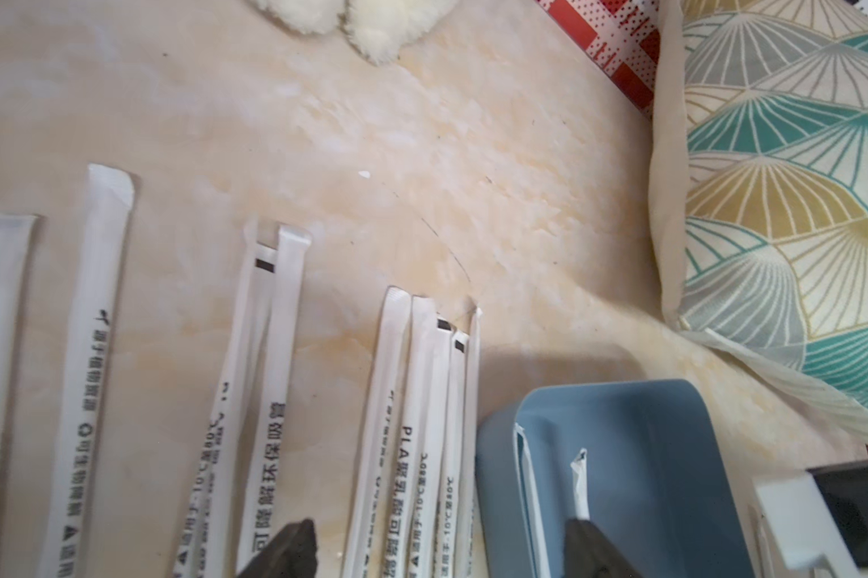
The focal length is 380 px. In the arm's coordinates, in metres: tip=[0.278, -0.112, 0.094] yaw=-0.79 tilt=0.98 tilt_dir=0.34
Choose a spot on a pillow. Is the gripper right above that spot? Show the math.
Pillow: at (814, 160)
Where the gripper would land: (331, 520)
Error right in the image ≈ 0.253 m
Error up in the image ≈ 0.194 m
Image right, in the arm's axes = (cos(yaw), sin(yaw)) = (cos(-0.79), sin(-0.79)) = (0.704, -0.710)
Image up, in the arm's axes = (-sin(yaw), cos(yaw)) = (0.710, 0.704)
Move = error right * image right + error up * image up = 0.253 * (0.704, -0.710) + 0.194 * (0.710, 0.704) = (0.316, -0.043) m
Goal = tip + move = (0.278, -0.112) + (0.316, -0.043) = (0.594, -0.155) m
Length of the move = sqrt(0.316^2 + (-0.043)^2) = 0.319 m
Lined up (within 0.02 m)? 0.319 >= 0.02, so no
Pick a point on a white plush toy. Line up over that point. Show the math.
White plush toy: at (391, 16)
Where the gripper would land: (331, 520)
Error right in the image ≈ 0.000 m
Error up in the image ≈ 0.260 m
Image right, in the arm's axes = (cos(yaw), sin(yaw)) = (cos(-0.79), sin(-0.79)) = (0.704, -0.710)
Image up, in the arm's axes = (-sin(yaw), cos(yaw)) = (0.710, 0.704)
Move = error right * image right + error up * image up = 0.000 * (0.704, -0.710) + 0.260 * (0.710, 0.704) = (0.185, 0.183) m
Goal = tip + move = (0.278, -0.112) + (0.185, 0.183) = (0.463, 0.071) m
Length of the move = sqrt(0.185^2 + 0.183^2) = 0.260 m
Lined up before moving (within 0.02 m)? 0.260 >= 0.02, so no
